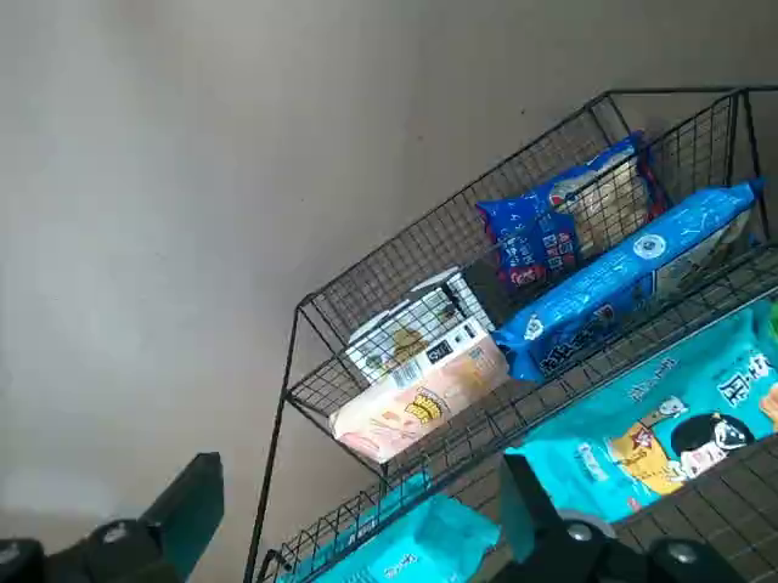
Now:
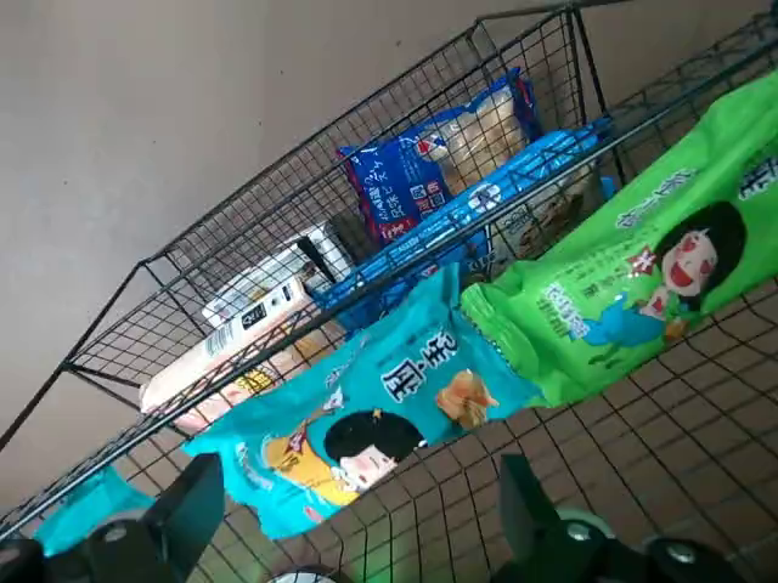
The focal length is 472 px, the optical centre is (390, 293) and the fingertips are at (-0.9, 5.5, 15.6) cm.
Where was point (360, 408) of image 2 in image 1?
[701, 412]
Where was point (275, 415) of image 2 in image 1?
[591, 423]
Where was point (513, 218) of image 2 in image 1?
[678, 264]
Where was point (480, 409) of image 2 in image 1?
out of view
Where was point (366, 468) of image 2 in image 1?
[701, 460]
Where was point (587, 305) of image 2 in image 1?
out of view
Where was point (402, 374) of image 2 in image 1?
[735, 385]
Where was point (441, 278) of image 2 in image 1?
[751, 314]
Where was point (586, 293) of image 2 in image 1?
out of view
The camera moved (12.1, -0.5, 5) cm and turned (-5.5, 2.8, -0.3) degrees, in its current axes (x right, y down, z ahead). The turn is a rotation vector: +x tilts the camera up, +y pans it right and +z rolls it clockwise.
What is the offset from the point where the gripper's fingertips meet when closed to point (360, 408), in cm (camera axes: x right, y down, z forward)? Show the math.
In image 1: (701, 412)
Lens distortion: small
Corrected for the turn = (701, 412) rotated by (5.5, -2.8, 0.3) degrees = (663, 363)
Disparity in x = 663 - 360 = 303 px
Pixels from centre = 663 - 390 = 273 px
Depth = (focal length · move right - pixels from centre · move ahead) / disparity = (472 · 12.1 - 273 · 5) / 303 = (5711.2 - 1365) / 303 = 4346.2 / 303 = 14.3 cm
Right of the camera = (x - centre x) · depth / focal length = (360 - 390) · 14.3 / 472 = -0.9 cm
Down from the camera = (y - centre y) · depth / focal length = (408 - 293) · 14.3 / 472 = 3.5 cm
From the fingertips = (right, down, depth) - fingertips = (-0.9, 3.5, 14.3) - (-0.9, 5.5, 15.6) = (0.0, -2.0, -1.3) cm
Between the fingers? no
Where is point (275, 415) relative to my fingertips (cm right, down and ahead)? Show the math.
In image 1: (591, 423)
Lens distortion: small
Corrected for the turn = (591, 423) rotated by (5.5, -2.8, 0.3) degrees = (560, 374)
Disparity in x = 560 - 275 = 285 px
Pixels from centre = 560 - 390 = 170 px
Depth = (focal length · move right - pixels from centre · move ahead) / disparity = (472 · 12.1 - 170 · 5) / 285 = (5711.2 - 850) / 285 = 4861.2 / 285 = 17.1 cm
Right of the camera = (x - centre x) · depth / focal length = (275 - 390) · 17.1 / 472 = -4.2 cm
Down from the camera = (y - centre y) · depth / focal length = (415 - 293) · 17.1 / 472 = 4.4 cm
From the fingertips = (right, down, depth) - fingertips = (-4.2, 4.4, 17.1) - (-0.9, 5.5, 15.6) = (-3.3, -1.1, 1.5) cm
Between the fingers? no
